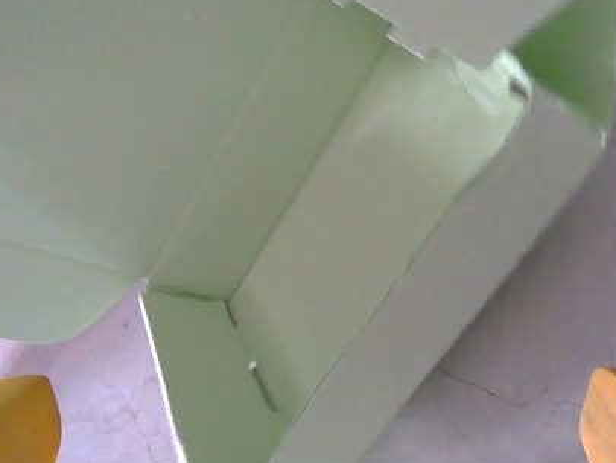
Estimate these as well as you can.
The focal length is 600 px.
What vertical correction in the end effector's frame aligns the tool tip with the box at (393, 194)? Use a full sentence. For the arm to point straight at the box at (393, 194), its up/down shift in the gripper frame is 2.5 cm down.
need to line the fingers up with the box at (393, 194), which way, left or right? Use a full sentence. The box at (393, 194) is positioned to the gripper's right.
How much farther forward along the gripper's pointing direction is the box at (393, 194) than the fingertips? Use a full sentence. The forward offset of the box at (393, 194) from the gripper's fingertips along the tool axis is 11.9 cm.
